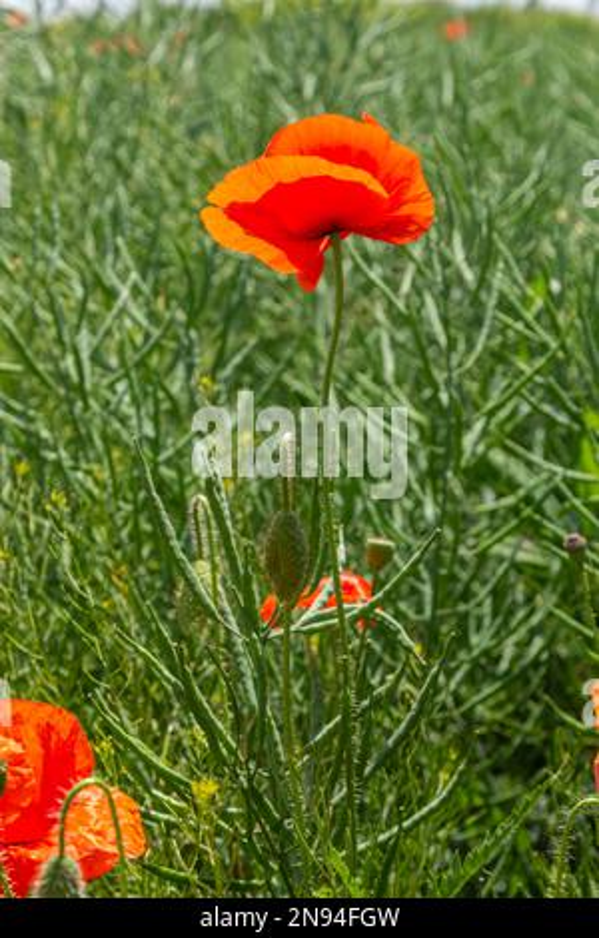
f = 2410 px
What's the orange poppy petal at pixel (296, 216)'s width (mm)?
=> 56 mm
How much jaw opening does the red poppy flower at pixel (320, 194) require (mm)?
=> 70 mm
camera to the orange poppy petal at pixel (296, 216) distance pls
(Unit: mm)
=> 750 mm
